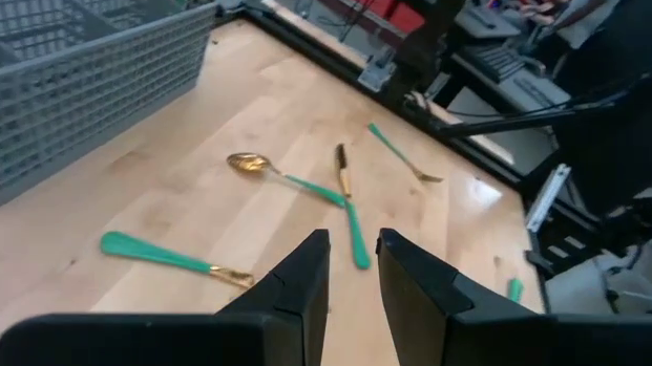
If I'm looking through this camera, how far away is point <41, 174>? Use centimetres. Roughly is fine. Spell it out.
thirty-one centimetres
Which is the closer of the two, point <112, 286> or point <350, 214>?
point <112, 286>
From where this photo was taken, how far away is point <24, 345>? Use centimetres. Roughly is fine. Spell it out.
three centimetres
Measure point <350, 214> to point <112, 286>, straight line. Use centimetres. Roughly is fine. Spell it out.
twenty-eight centimetres
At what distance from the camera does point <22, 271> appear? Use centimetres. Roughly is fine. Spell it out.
twenty-six centimetres
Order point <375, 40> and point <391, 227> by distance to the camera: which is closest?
point <391, 227>
